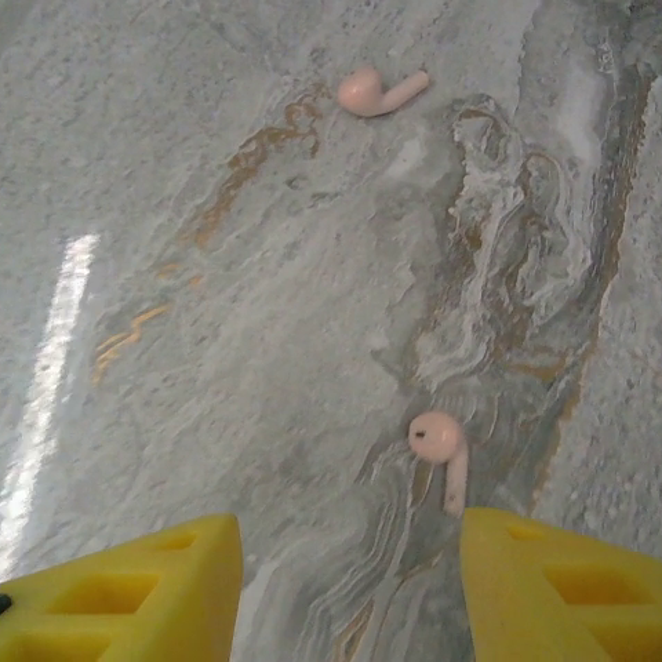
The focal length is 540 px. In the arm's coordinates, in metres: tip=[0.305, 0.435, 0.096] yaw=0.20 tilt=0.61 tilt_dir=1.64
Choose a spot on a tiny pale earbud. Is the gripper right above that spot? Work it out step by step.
Tiny pale earbud: pixel (436, 437)
Where the gripper would land: (327, 484)
Offset right in the image ≈ 0.033 m
Offset up in the image ≈ 0.015 m
Image right, in the arm's axes = (cos(yaw), sin(yaw)) = (cos(0.20), sin(0.20)) = (0.980, 0.199)
Image up, in the arm's axes = (-sin(yaw), cos(yaw)) = (-0.199, 0.980)
Move = offset right × image right + offset up × image up = 0.033 × (0.980, 0.199) + 0.015 × (-0.199, 0.980) = (0.029, 0.021) m
Goal = tip + move = (0.305, 0.435) + (0.029, 0.021) = (0.334, 0.456) m
Length of the move = √(0.029² + 0.021²) = 0.036 m
Lined up (within 0.02 m)? 0.036 ≥ 0.02, so no
